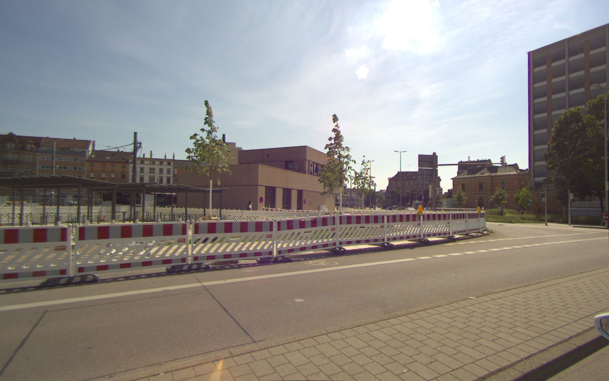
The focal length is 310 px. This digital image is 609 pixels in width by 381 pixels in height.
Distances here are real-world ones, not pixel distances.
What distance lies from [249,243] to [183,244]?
2322 millimetres

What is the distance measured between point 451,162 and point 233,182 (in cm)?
1985

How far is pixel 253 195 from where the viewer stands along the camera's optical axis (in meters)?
25.5

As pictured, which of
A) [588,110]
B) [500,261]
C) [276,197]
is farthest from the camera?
[588,110]

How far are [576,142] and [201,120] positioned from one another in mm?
53517

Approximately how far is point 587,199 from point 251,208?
211 ft

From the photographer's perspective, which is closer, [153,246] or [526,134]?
[153,246]

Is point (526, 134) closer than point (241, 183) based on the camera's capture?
No

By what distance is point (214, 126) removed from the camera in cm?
1378

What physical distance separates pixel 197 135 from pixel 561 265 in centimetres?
1270

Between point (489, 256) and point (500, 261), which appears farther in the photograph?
point (489, 256)

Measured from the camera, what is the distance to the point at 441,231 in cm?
1314

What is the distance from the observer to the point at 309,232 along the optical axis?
17.6 metres

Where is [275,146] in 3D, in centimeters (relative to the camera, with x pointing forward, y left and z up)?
(3535, 357, 501)

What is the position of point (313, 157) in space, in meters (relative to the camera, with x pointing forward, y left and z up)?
(35.98, -0.78, 3.93)

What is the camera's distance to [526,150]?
75674 mm

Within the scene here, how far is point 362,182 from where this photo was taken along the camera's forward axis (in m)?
28.4

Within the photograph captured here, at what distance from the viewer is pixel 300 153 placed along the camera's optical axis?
34.0 meters

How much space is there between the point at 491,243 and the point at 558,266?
4.77 metres

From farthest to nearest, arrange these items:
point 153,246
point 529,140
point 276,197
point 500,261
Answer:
1. point 529,140
2. point 276,197
3. point 153,246
4. point 500,261

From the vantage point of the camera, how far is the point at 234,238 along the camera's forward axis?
13081 mm

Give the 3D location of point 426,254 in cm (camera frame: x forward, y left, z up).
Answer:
(886, -338, -168)

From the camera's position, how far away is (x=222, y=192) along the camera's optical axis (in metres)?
26.8
